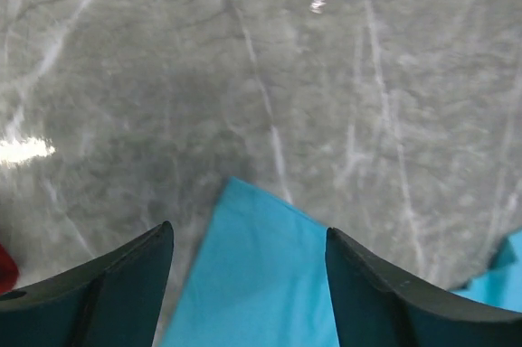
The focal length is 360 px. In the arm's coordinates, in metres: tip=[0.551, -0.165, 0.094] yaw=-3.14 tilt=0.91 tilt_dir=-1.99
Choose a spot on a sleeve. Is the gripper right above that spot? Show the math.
Sleeve: at (250, 317)
Spot straight below the gripper: (197, 213)
Gap right in the picture ≈ 0.037 m
Gap up in the picture ≈ -0.072 m
Picture right, in the arm's axes = (cos(yaw), sin(yaw)) = (cos(-3.14), sin(-3.14)) = (-1.000, -0.002)
Picture up, in the arm's axes = (-sin(yaw), cos(yaw)) = (0.002, -1.000)
Move = gap right × picture right + gap up × picture up = 0.037 × (-1.000, -0.002) + (-0.072) × (0.002, -1.000) = (-0.037, 0.072) m
New position = tip + move = (0.551, -0.165) + (-0.037, 0.072) = (0.514, -0.093) m
Length of the move = √((-0.037)² + 0.072²) = 0.081 m
Lined up (within 0.02 m)? 0.081 ≥ 0.02, so no
